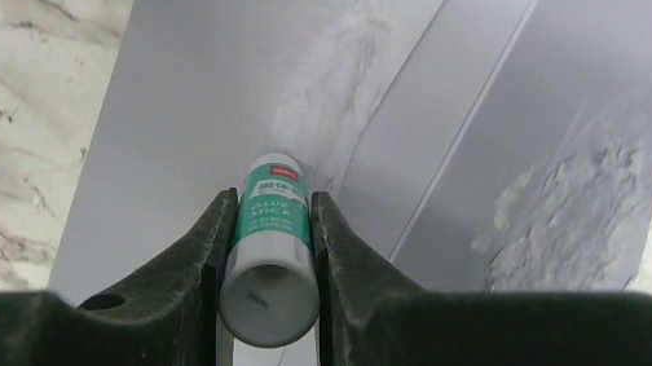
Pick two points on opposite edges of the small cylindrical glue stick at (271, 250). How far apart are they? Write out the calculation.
Real size ≈ 1.7 cm
Edges: (230, 250), (312, 250)
Size in the image = 312 - 230 = 82 px
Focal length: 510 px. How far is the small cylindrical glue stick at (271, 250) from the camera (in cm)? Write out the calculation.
Depth = focal length · real size / size in the image = 510 · 1.7 / 82 = 10.6 cm
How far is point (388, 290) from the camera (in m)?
0.079
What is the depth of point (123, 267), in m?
0.191
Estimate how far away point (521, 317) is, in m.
0.033
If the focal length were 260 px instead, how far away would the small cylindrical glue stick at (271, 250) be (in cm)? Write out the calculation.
Depth = focal length · real size / size in the image = 260 · 1.7 / 82 = 5.4 cm
